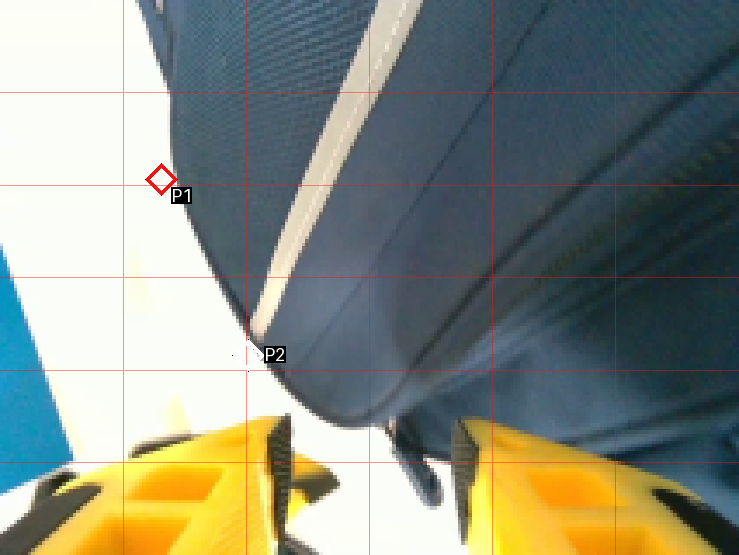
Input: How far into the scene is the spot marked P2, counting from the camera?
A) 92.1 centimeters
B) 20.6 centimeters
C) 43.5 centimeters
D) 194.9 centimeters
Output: C) 43.5 centimeters
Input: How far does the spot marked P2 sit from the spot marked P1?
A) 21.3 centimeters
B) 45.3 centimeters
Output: A) 21.3 centimeters
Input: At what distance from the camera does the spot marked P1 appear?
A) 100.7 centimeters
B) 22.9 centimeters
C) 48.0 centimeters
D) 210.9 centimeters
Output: C) 48.0 centimeters
